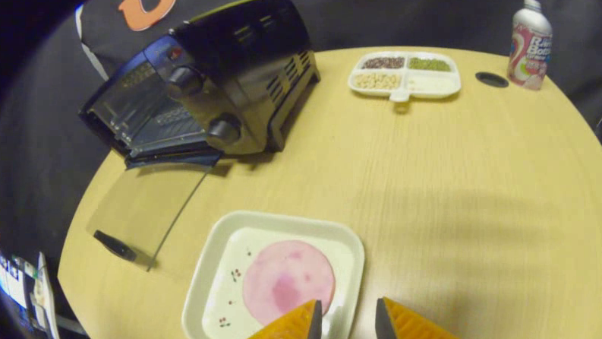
How far off is the white square plate at pixel (280, 220) from whoever took this picture?
0.213 m
In terms of depth, which comes first from the camera: the oven at pixel (212, 81) or the spot at (203, 117)?
The oven at pixel (212, 81)
I want to know how far the spot at (360, 83) is from the camera.
0.324 m
For this image, determine the depth of the spot at (196, 49).
0.170 m
Which is further into the scene, the spot at (483, 112) or the spot at (435, 81)?
The spot at (435, 81)
Let me know the depth of the divided snack tray at pixel (405, 73).
0.308 m
